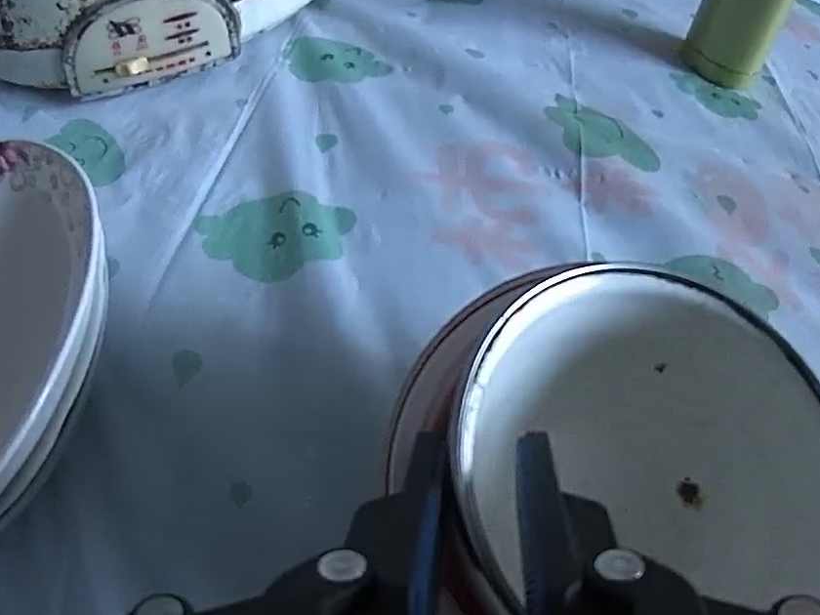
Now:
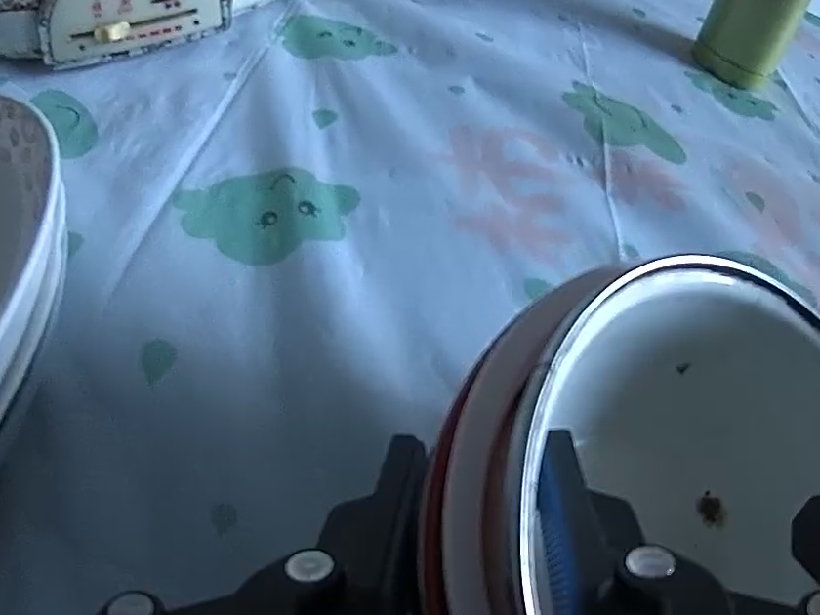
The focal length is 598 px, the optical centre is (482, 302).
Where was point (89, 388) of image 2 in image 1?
[131, 391]
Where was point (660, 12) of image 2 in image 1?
[650, 11]
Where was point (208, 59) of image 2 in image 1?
[221, 86]
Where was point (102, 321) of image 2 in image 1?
[138, 334]
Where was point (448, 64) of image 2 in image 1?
[439, 83]
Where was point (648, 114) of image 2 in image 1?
[626, 123]
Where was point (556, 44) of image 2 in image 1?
[544, 54]
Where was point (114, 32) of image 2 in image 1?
[134, 67]
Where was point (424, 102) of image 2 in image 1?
[415, 123]
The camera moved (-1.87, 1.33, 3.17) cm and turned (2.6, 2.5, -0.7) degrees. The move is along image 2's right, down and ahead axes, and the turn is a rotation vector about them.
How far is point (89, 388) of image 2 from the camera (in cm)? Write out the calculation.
In image 1: (131, 391)
Lens distortion: too large to triangulate
Depth by eye ≈ 14.3 cm
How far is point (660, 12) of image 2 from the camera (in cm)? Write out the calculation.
In image 1: (650, 11)
Lens distortion: too large to triangulate
Depth by eye ≈ 40.8 cm
